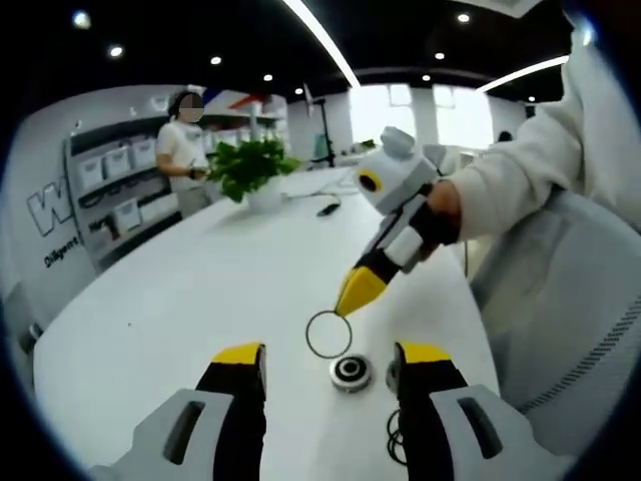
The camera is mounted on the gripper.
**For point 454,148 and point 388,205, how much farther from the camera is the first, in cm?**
392 cm.

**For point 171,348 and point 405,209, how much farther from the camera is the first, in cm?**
3 cm.

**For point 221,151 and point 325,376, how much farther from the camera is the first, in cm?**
48 cm.

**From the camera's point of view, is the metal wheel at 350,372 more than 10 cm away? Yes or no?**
Yes.

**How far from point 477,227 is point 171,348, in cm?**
44 cm.

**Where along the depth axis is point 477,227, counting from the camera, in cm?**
20 cm.

